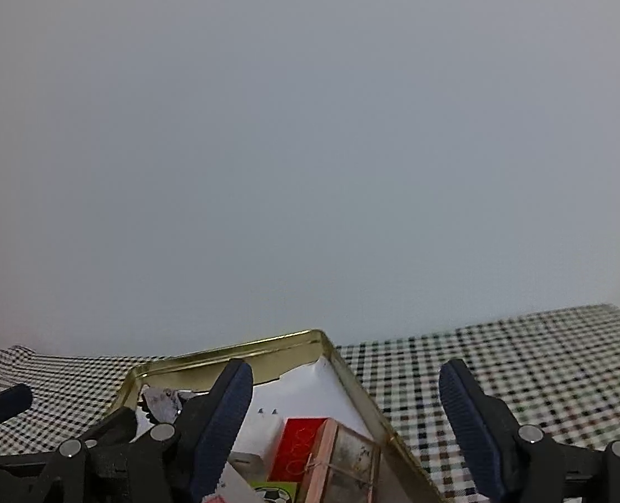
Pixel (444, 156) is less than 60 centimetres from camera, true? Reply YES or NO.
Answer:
YES
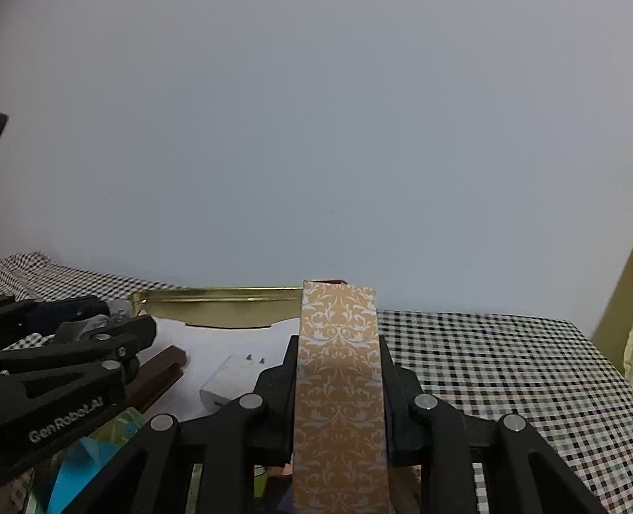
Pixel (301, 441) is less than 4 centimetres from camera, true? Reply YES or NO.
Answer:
NO
